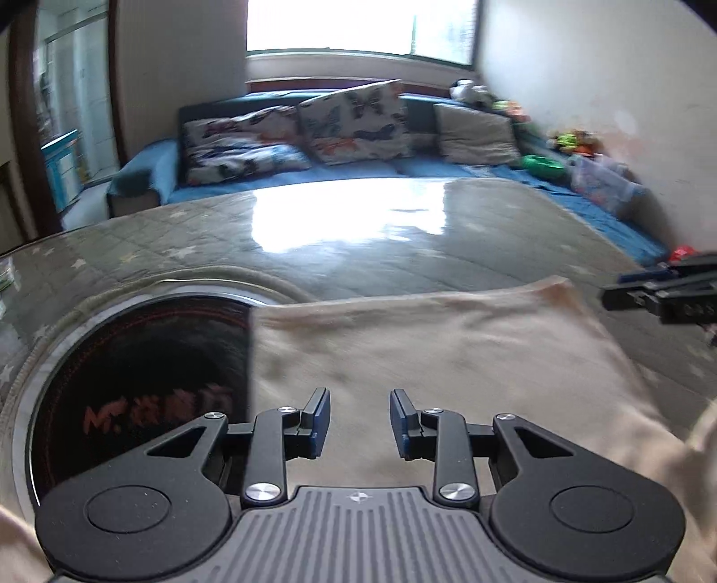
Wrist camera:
[request] From the camera, how far is the spot at pixel (457, 463) in cm?
[reply] 7.3
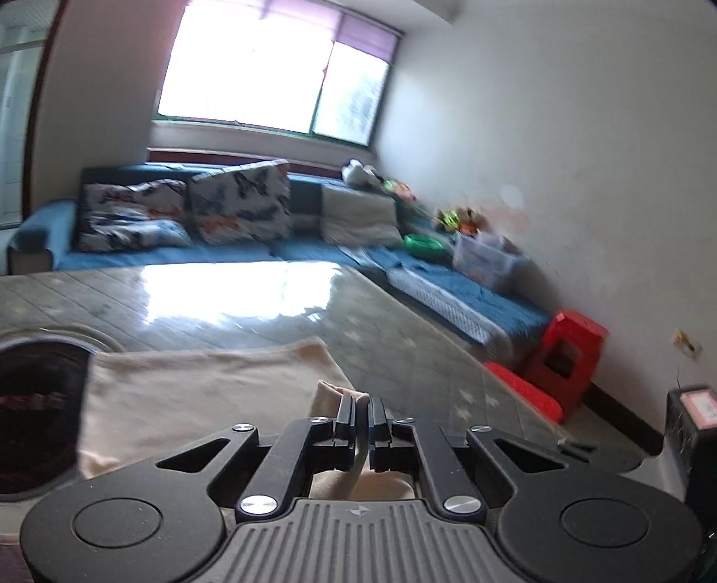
[request] From the camera, how far is the spot at pixel (340, 27) in cm?
[reply] 252.6
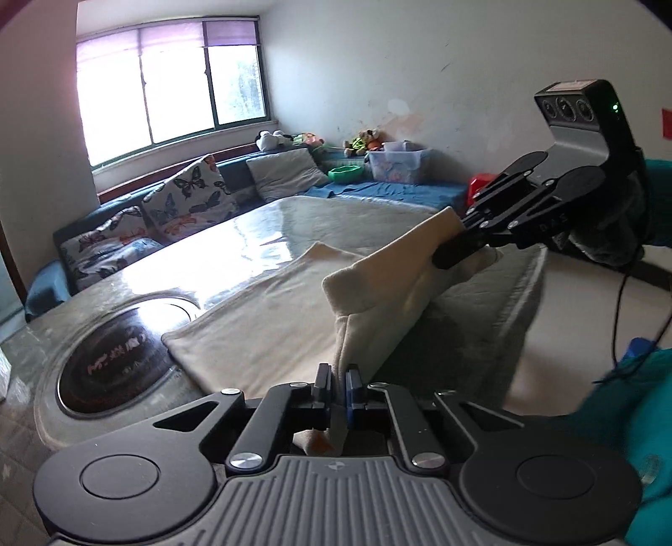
[request] From the camera, how far is the spot at pixel (186, 321) in cm?
[reply] 38.4
